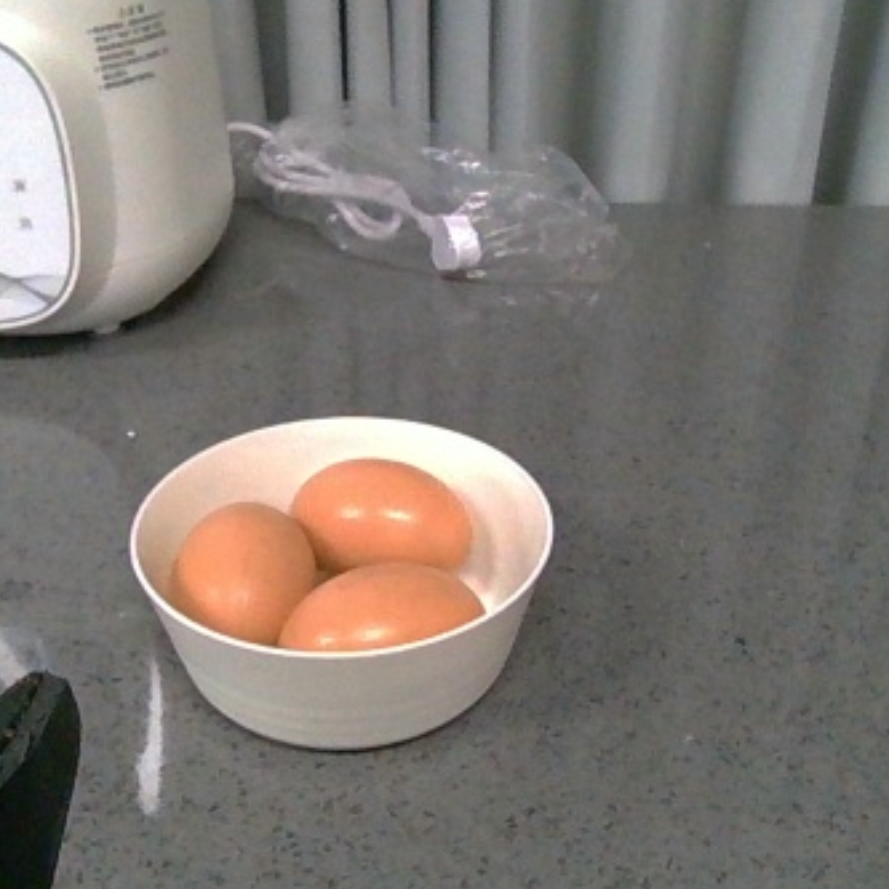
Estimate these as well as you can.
The distance separating the egg at (244,572) and the white bowl at (396,692) is roughly 57 millimetres.
Measured across, the white bowl at (396,692) comes to 111 millimetres.
